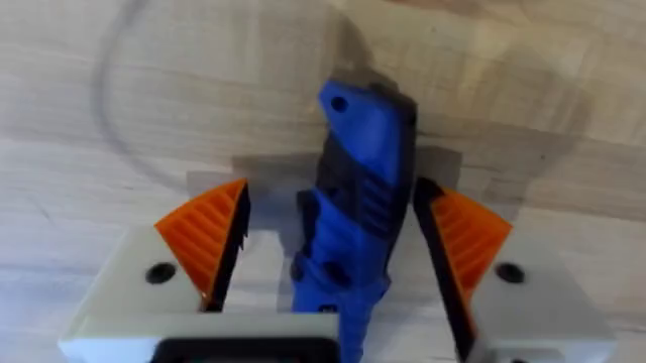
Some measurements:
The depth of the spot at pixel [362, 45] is one hundred sixty-eight millimetres.
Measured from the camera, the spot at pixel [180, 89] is one hundred seventy-four millimetres away.
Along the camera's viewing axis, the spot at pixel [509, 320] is one hundred two millimetres out.
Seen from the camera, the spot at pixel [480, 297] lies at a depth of one hundred eleven millimetres.
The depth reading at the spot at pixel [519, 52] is one hundred seventy-three millimetres.
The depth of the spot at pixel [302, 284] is two hundred three millimetres.
